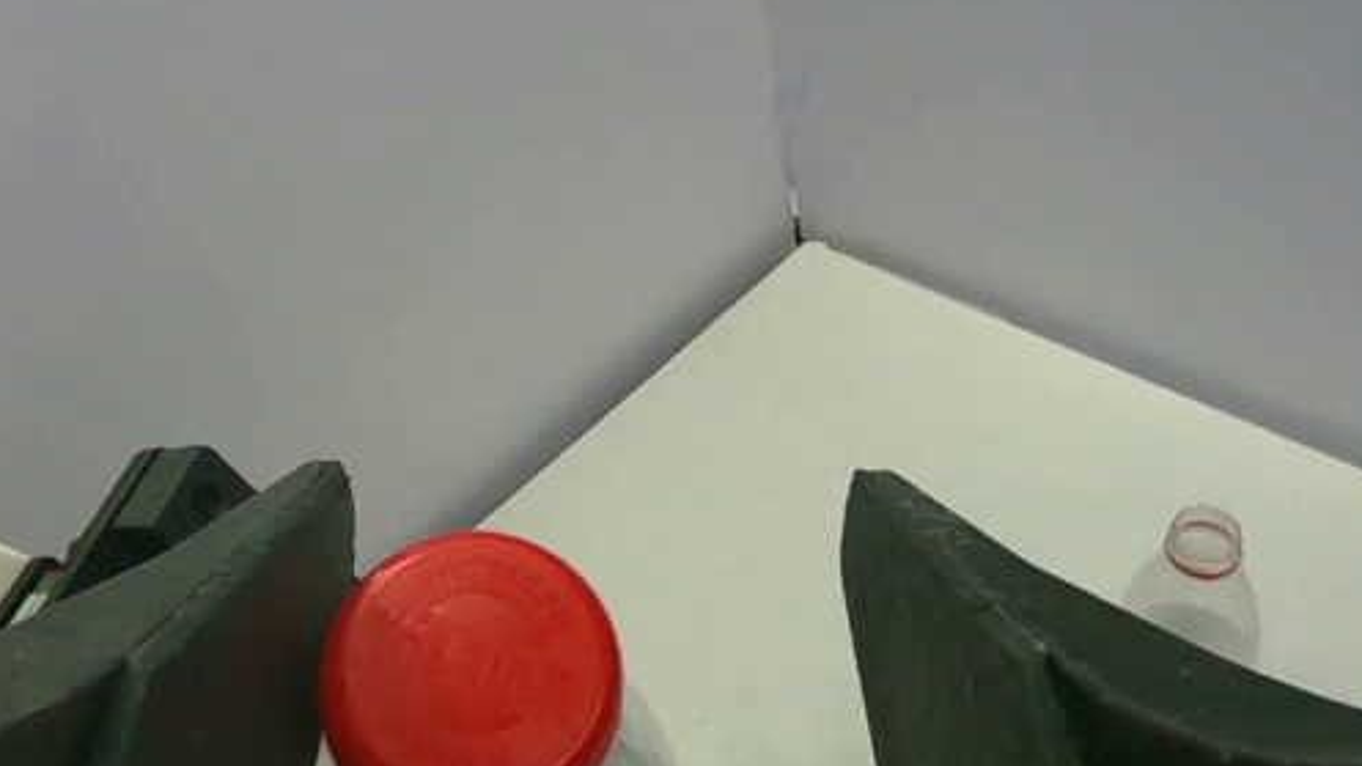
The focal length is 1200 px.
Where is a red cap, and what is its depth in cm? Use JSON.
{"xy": [468, 671], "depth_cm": 11.9}
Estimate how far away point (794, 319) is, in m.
1.018
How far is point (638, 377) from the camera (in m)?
1.007
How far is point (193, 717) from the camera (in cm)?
8.9
